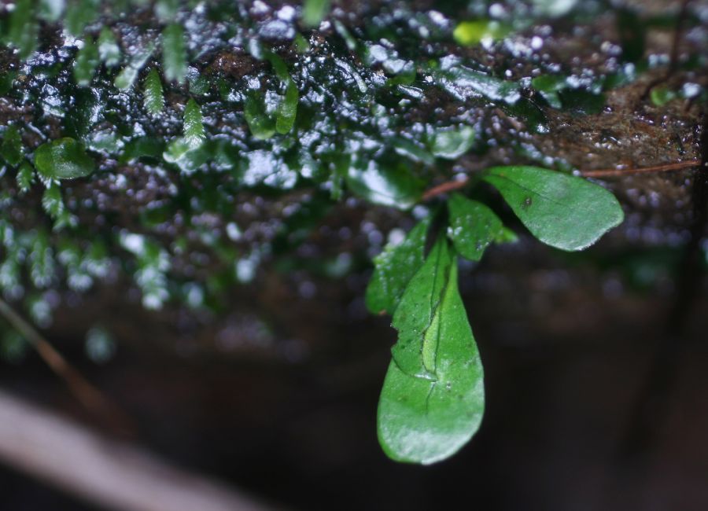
**Question:** In this picture, how far from the camera is the thin brown stem seen at (584, 174) in millimeters?
**Answer:** 100 mm

**Question:** In this picture, how far from the camera is the small green leaflet seen at (438, 400) in millimeters?
**Answer:** 88 mm

**Question:** In this picture, how far from the camera is point (27, 203) in millimeters?
**Answer:** 108 mm

**Question:** In this picture, how far from the camera is point (228, 148) in millimeters?
**Answer:** 100 mm

**Question:** In this picture, how far from the camera is point (586, 47) in millimeters?
**Answer:** 85 mm

